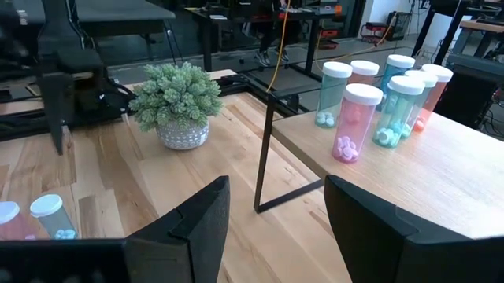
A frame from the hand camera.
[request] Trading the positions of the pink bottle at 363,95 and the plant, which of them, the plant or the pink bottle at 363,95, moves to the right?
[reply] The plant.
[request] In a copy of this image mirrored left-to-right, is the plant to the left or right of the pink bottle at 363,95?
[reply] Right.
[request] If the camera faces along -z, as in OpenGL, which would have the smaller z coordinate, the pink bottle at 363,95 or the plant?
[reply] The plant.
